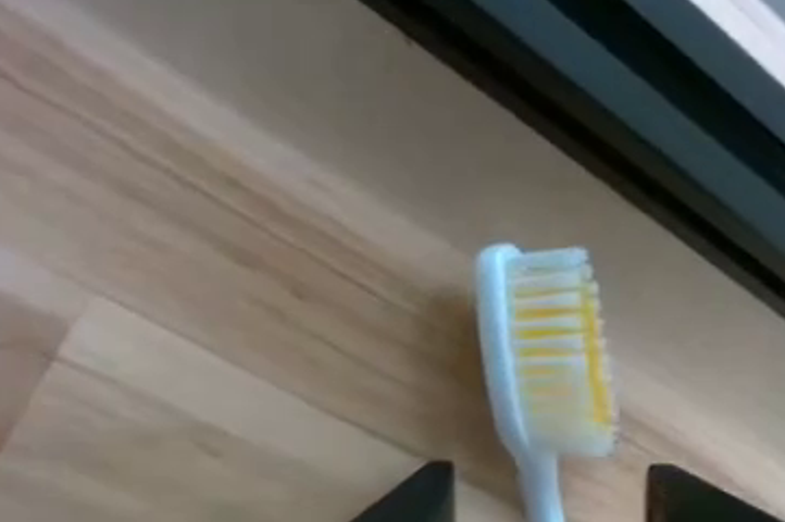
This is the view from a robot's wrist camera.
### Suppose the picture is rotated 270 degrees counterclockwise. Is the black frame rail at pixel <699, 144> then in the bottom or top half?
Bottom.

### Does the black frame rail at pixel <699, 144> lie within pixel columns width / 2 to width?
Yes.

